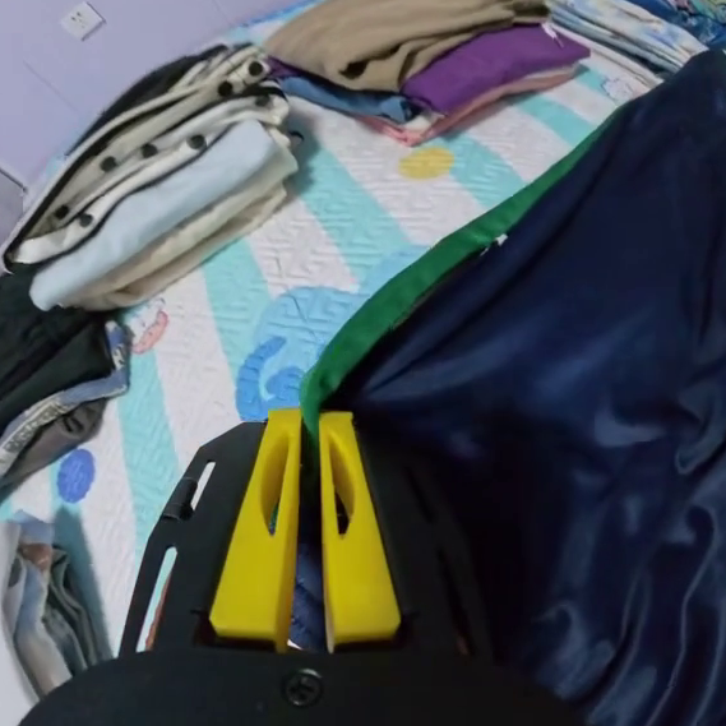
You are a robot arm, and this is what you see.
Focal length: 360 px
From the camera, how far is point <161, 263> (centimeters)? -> About 55.6 centimeters
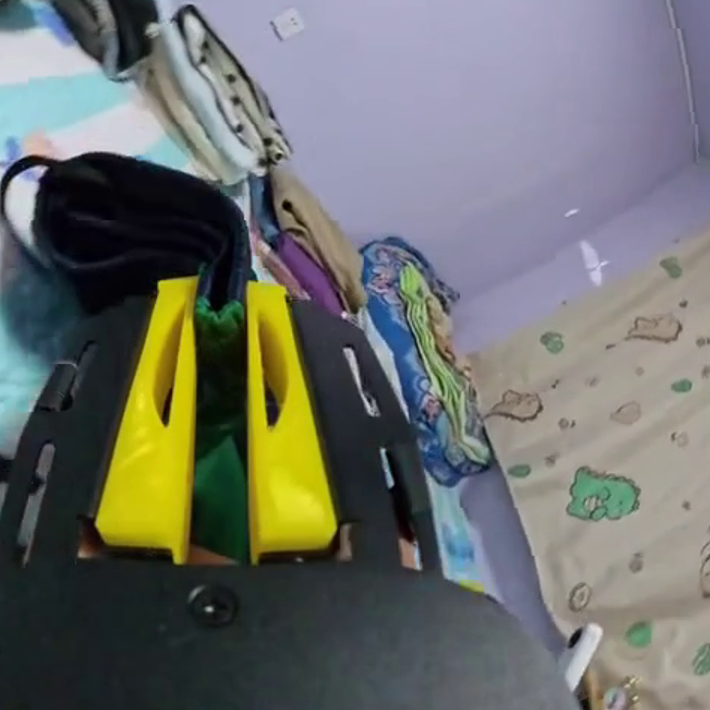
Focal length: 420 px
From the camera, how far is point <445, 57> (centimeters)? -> About 238.2 centimeters
